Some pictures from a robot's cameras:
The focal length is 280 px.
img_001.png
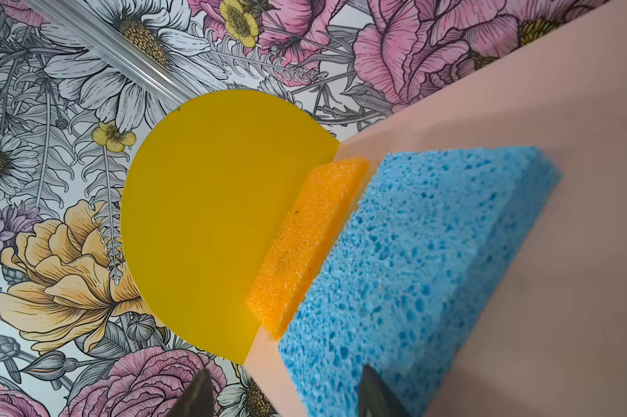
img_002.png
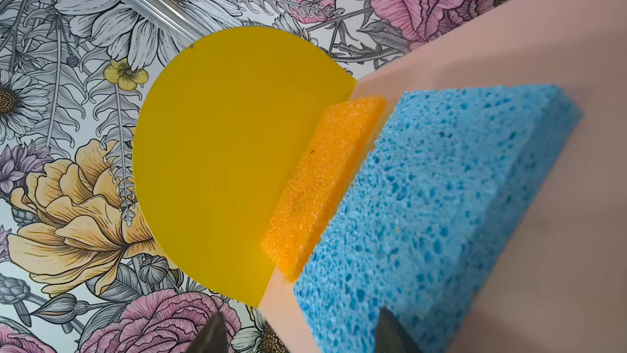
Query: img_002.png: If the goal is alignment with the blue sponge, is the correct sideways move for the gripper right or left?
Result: right
